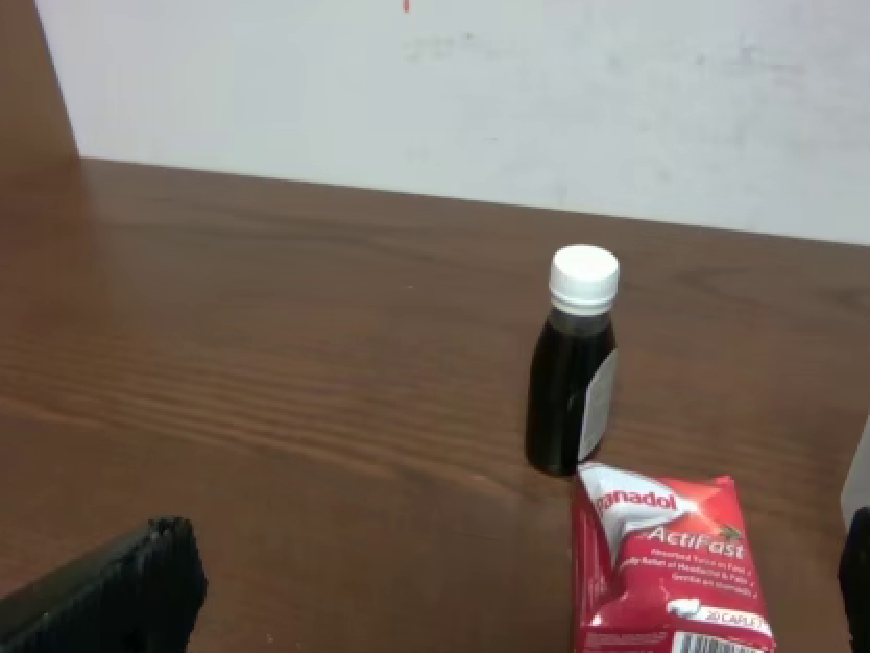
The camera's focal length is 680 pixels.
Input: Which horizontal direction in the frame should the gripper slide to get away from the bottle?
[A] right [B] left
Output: [B]
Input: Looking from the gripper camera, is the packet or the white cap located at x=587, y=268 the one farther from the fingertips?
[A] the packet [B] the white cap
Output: [B]
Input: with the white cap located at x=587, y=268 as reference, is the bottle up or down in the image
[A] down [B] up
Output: [A]
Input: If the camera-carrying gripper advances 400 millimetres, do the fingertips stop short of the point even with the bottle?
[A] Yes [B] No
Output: [B]
